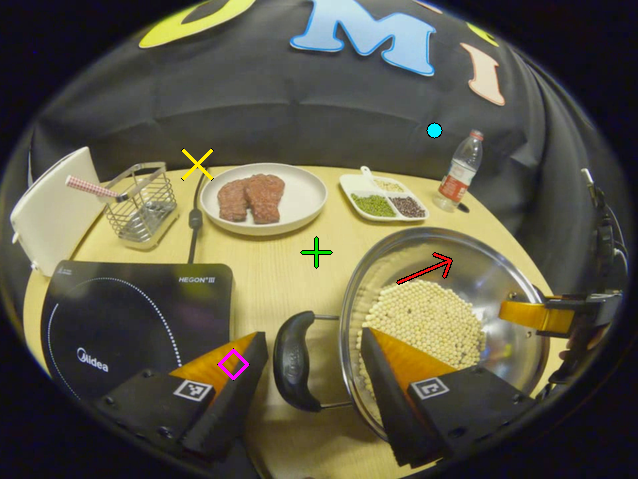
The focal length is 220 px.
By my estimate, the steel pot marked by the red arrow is 230 millimetres from the camera.
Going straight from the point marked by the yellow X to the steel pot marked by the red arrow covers 533 millimetres.
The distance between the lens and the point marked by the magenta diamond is 95 millimetres.
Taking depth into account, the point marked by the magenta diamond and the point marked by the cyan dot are 644 millimetres apart.
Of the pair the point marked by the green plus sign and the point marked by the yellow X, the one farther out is the point marked by the yellow X.
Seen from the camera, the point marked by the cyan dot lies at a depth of 434 millimetres.
